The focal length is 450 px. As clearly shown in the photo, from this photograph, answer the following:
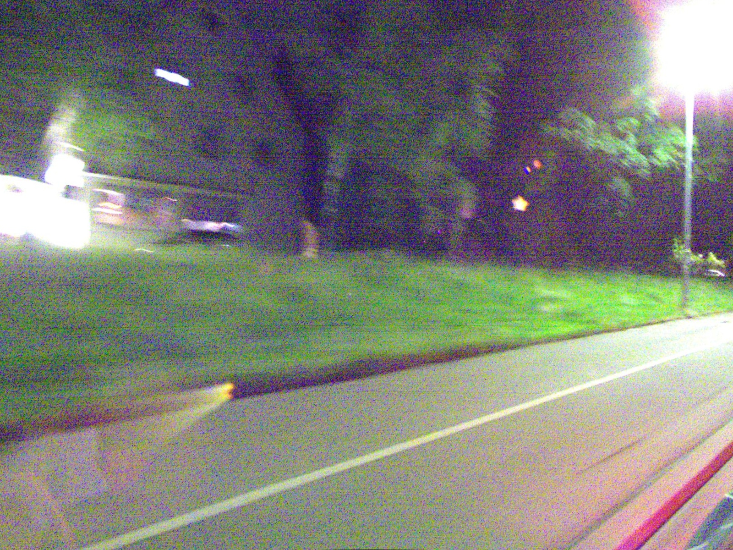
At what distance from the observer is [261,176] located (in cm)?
2183

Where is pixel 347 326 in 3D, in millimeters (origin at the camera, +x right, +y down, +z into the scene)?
(-294, 758, 6990)

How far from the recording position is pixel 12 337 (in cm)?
458

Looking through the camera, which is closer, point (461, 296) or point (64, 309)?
point (64, 309)

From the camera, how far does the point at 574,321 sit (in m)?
9.78

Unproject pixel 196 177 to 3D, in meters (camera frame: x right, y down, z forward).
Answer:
(-7.39, -4.08, 19.87)

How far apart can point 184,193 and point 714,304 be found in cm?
2058

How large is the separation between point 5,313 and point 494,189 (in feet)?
52.6

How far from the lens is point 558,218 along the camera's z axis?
18894 mm

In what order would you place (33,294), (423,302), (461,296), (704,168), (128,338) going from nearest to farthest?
(128,338), (33,294), (423,302), (461,296), (704,168)

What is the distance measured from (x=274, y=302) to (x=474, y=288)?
5259mm

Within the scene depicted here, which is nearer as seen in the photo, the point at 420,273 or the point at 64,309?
the point at 64,309

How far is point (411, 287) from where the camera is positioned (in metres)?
9.21

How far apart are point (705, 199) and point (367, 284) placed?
101 feet

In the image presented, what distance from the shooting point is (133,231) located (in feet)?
60.3

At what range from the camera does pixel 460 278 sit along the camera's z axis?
11.7m

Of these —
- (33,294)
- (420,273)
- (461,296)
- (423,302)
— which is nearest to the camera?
(33,294)

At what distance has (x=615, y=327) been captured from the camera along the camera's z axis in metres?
10.3

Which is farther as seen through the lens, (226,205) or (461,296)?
(226,205)

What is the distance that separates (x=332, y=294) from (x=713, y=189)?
2942 cm

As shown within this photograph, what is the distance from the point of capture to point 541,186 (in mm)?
17522

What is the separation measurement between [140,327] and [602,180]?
19.2m

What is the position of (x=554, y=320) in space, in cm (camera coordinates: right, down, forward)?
(402, 94, 964)
